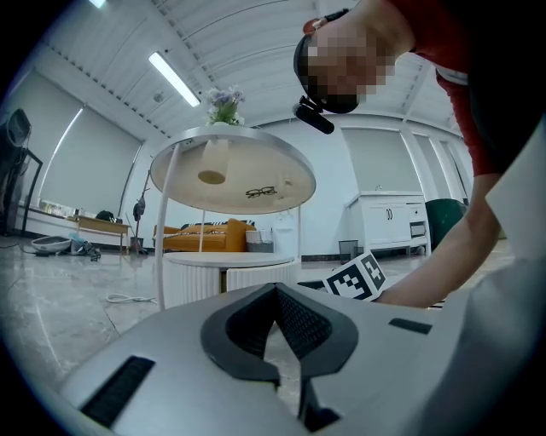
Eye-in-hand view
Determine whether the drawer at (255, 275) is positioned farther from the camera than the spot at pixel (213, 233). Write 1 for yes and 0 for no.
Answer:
0
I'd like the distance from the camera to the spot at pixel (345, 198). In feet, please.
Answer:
5.9
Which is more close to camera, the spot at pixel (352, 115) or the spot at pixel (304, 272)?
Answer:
spot at pixel (304, 272)
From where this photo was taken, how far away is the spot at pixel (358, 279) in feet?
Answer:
0.5
